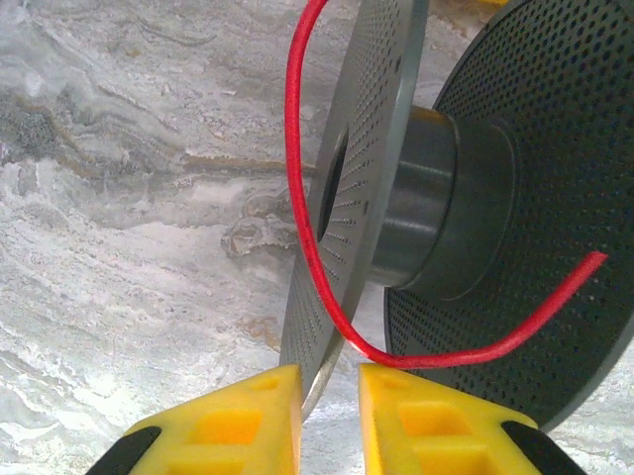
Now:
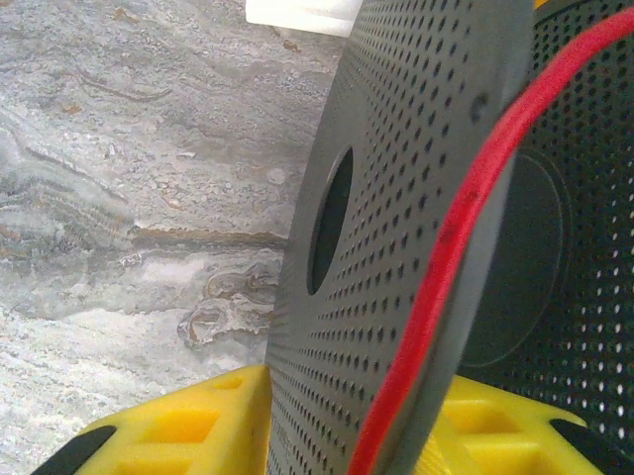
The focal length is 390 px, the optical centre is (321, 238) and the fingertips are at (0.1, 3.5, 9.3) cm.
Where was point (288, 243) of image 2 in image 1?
[315, 172]
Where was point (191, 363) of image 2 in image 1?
[232, 271]
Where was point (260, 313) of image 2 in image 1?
[289, 231]
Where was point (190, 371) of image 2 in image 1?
[231, 277]
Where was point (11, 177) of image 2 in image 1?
[87, 111]
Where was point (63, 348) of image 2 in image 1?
[130, 253]
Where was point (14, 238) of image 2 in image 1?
[90, 162]
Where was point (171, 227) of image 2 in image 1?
[216, 155]
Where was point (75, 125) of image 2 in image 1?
[137, 66]
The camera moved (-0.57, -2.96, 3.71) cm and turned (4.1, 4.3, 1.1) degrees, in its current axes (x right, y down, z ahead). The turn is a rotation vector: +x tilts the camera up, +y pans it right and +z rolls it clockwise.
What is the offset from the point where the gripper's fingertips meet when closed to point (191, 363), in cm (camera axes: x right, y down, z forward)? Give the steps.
Same point in image 1: (232, 271)
Lens distortion: small
Without the rotation = (232, 271) rotated by (-4.1, -4.3, -1.1) degrees = (201, 302)
Disparity in y = 302 − 363 = -61 px
Pixels from centre = 302 − 238 = 64 px
Depth = (focal length × move down − pixels from centre × move ahead) / disparity = (390 × (-2.96) − 64 × 3.71) / (-61) = (-1154.4 − 237.44) / (-61) = -1391.84 / (-61) = 22.8 cm
Right of the camera = (x − centre x) × depth / focal length = (191 − 321) × 22.8 / 390 = -7.6 cm
Down from the camera = (y − centre y) × depth / focal length = (363 − 238) × 22.8 / 390 = 7.3 cm
From the fingertips = (right, down, depth) − fingertips = (-7.6, 7.3, 22.8) − (0.1, 3.5, 9.3) = (-7.7, 3.8, 13.5) cm
Between the fingers? no
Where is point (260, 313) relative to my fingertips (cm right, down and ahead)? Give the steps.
Same point in image 1: (289, 231)
Lens distortion: small
Without the rotation = (289, 231) rotated by (-4.1, -4.3, -1.1) degrees = (259, 260)
Disparity in y = 260 − 313 = -53 px
Pixels from centre = 260 − 238 = 22 px
Depth = (focal length × move down − pixels from centre × move ahead) / disparity = (390 × (-2.96) − 22 × 3.71) / (-53) = (-1154.4 − 81.62) / (-53) = -1236.02 / (-53) = 23.3 cm
Right of the camera = (x − centre x) × depth / focal length = (260 − 321) × 23.3 / 390 = -3.6 cm
Down from the camera = (y − centre y) × depth / focal length = (313 − 238) × 23.3 / 390 = 4.5 cm
From the fingertips = (right, down, depth) − fingertips = (-3.6, 4.5, 23.3) − (0.1, 3.5, 9.3) = (-3.7, 1.0, 14.0) cm
Between the fingers? no
